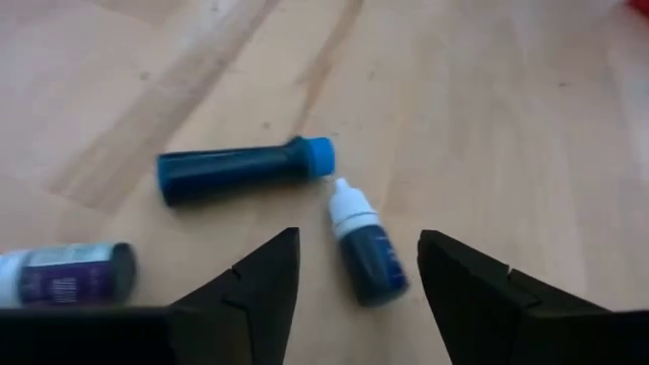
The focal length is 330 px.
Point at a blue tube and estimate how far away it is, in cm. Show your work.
Position in the image: (243, 166)
Edge pixels: (159, 181), (333, 156)
Size in pixels = √((333 − 159)² + (181 − 156)²) = 176 px
True size ≈ 6.7 cm
Distance from the camera = focal length × true size ÷ size in pixels = 330 × 6.7 ÷ 176 = 12.6 cm
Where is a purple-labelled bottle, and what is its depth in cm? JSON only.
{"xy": [66, 274], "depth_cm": 9.3}
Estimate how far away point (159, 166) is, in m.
0.12
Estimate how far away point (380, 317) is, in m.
0.12
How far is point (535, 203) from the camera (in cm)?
16.5
